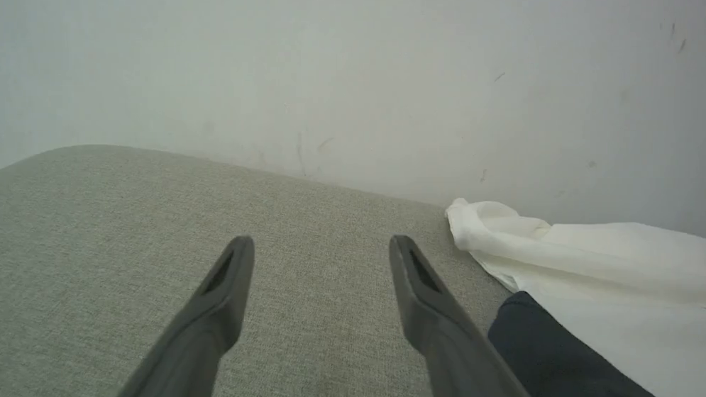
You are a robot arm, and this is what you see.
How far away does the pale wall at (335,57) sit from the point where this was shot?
Around 44.5 centimetres.

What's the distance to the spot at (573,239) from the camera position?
Around 30.3 centimetres.

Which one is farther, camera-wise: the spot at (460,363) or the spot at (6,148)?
The spot at (6,148).

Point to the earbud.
I don't see any earbud in this image.

